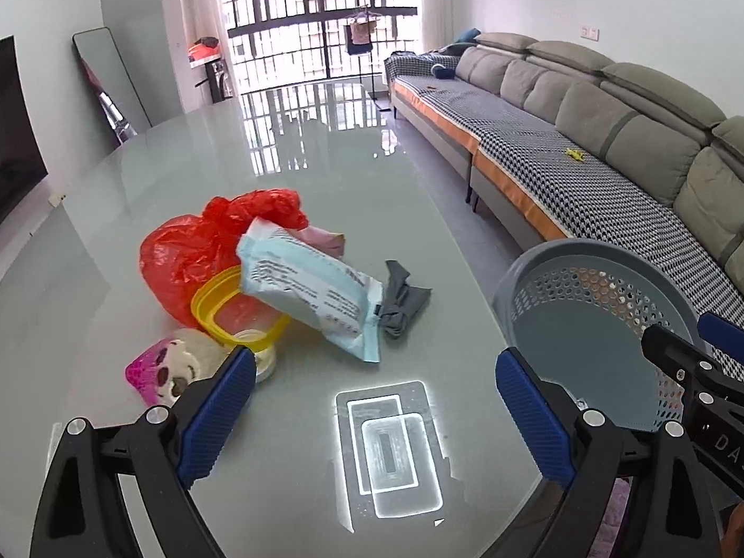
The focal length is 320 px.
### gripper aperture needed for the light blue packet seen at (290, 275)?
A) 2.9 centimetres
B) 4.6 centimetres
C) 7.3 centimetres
B)

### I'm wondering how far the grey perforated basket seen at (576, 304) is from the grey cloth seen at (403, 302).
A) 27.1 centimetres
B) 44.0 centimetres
A)

